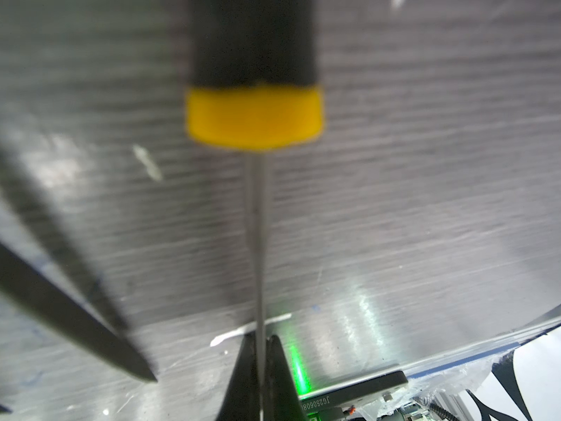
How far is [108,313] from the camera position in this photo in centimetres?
5.9

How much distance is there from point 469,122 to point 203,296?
7.3 cm

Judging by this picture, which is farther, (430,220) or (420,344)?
(420,344)

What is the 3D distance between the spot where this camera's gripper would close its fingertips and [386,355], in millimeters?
122

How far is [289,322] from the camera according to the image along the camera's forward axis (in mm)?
93

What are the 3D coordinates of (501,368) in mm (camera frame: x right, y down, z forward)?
(324, 217, 366)

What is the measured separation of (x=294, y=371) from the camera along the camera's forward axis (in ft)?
0.467

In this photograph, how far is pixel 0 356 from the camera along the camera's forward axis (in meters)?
0.059

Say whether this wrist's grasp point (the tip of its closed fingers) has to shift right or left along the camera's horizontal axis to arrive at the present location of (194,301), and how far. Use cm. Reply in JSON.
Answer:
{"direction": "left", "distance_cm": 1.9}

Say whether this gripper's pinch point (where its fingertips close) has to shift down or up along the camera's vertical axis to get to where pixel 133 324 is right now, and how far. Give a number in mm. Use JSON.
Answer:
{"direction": "up", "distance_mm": 21}

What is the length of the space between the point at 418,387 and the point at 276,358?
308 millimetres

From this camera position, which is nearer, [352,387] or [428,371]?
[352,387]

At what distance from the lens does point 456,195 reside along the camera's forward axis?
0.064 meters

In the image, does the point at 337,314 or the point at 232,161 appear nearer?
the point at 232,161

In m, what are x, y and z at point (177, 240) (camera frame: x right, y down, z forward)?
(-0.022, 0.006, 0.048)

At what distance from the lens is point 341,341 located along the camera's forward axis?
12.6 cm

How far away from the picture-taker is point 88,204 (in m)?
0.039

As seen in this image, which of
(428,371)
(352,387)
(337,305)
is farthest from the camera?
(428,371)

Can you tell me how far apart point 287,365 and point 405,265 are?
51 millimetres

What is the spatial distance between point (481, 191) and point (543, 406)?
0.506 metres

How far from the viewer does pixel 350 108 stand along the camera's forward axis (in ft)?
0.137

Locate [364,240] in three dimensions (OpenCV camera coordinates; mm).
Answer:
(23, 8, 67)

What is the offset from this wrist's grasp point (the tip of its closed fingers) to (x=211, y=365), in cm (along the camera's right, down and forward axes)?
(-2.5, 1.3, 0.7)

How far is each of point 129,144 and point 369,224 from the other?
0.055 metres

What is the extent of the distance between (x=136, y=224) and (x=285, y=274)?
0.041m

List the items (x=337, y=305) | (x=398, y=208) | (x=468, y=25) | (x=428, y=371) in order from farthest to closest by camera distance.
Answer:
(x=428, y=371) → (x=337, y=305) → (x=398, y=208) → (x=468, y=25)

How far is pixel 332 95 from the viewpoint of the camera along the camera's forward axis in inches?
1.59
